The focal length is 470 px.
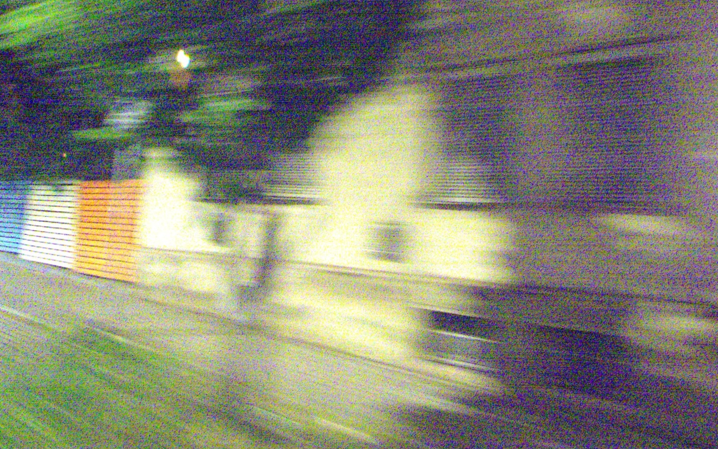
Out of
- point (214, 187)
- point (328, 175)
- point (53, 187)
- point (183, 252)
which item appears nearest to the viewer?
point (214, 187)

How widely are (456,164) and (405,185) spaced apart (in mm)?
647

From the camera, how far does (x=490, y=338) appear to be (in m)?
5.30

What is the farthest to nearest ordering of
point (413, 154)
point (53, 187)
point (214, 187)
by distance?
point (53, 187)
point (413, 154)
point (214, 187)

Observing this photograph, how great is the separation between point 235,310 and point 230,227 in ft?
4.00

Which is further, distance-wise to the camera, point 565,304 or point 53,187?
point 53,187

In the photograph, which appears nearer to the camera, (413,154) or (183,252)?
(413,154)

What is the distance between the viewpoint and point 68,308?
21.6 ft

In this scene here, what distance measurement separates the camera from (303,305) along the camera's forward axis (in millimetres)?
6280

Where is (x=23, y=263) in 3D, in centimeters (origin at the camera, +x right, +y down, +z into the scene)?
(-756, 85, 1015)

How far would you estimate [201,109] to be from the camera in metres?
3.16

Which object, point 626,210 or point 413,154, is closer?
point 626,210

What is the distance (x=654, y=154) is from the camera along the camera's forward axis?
4799mm

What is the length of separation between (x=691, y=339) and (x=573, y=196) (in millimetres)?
1673

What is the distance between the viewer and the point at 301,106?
10.2 feet

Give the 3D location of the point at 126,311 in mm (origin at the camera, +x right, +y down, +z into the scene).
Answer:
(-3562, 1279, 6921)

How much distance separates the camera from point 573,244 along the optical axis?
487 centimetres

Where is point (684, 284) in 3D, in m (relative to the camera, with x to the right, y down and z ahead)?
(2.99, 0.54, 4.40)

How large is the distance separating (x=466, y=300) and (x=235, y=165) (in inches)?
129

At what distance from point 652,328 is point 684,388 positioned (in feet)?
1.80

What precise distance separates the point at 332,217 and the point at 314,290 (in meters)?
0.97

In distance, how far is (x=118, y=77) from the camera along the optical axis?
2373mm

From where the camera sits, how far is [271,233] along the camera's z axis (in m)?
6.73
